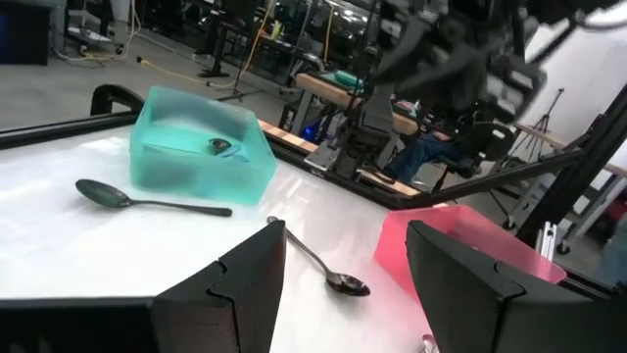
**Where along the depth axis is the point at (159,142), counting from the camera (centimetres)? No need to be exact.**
about 51 centimetres

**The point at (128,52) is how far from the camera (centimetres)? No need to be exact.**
about 379 centimetres

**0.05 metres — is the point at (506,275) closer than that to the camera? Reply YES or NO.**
NO

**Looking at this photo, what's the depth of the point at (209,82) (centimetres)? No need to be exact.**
about 381 centimetres

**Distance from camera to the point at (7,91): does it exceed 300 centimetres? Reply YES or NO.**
NO

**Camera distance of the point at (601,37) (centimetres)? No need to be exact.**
about 378 centimetres

